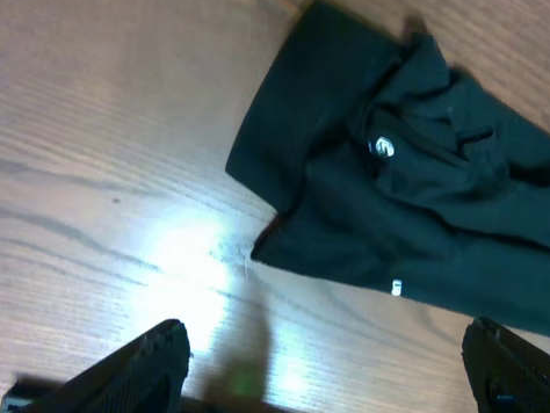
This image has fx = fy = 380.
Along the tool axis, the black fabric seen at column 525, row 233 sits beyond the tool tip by 27.0 cm.
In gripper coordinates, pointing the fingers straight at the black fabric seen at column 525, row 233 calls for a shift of 20.7 cm right and 12.9 cm down.
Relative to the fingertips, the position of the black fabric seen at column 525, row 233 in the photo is higher.
